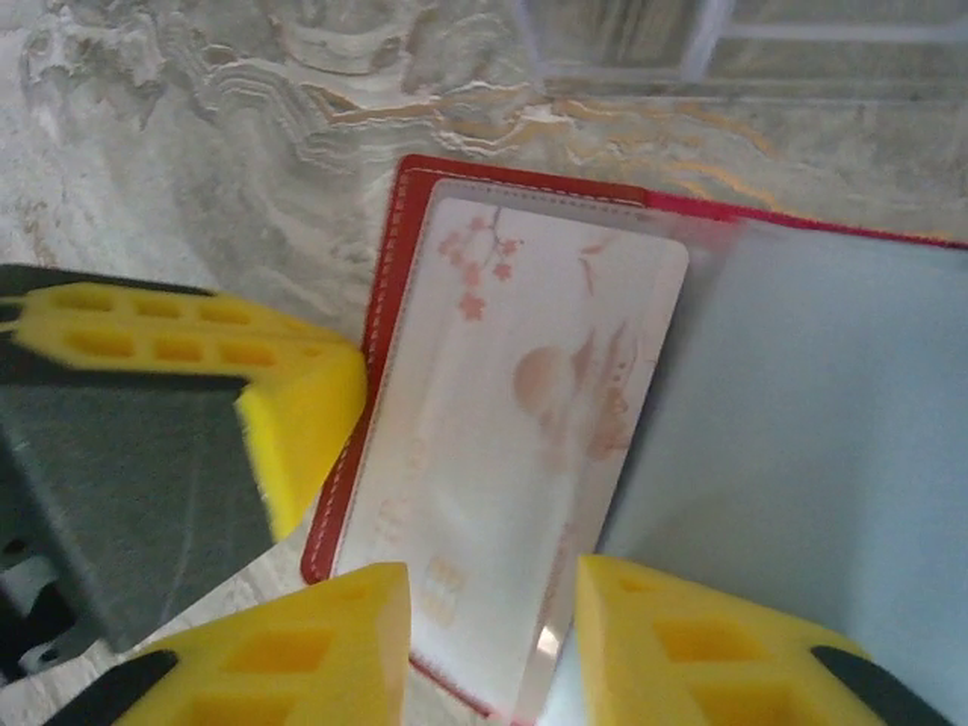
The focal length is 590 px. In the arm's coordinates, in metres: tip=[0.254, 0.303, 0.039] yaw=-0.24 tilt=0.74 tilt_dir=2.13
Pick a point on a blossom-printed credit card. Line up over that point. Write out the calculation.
Blossom-printed credit card: at (530, 409)
Spot straight below the gripper: (540, 562)
Gap right in the image ≈ -0.003 m
Gap up in the image ≈ 0.027 m
Image right, in the arm's axes = (cos(yaw), sin(yaw)) = (cos(-0.24), sin(-0.24)) = (0.971, -0.238)
Image up, in the arm's axes = (-sin(yaw), cos(yaw)) = (0.238, 0.971)
Move = gap right × image right + gap up × image up = -0.003 × (0.971, -0.238) + 0.027 × (0.238, 0.971) = (0.004, 0.027) m
New position = tip + move = (0.254, 0.303) + (0.004, 0.027) = (0.258, 0.330) m
Distance to move = √(0.004² + 0.027²) = 0.027 m
Lined up before the move (within 0.02 m)? 0.027 ≥ 0.02, so no
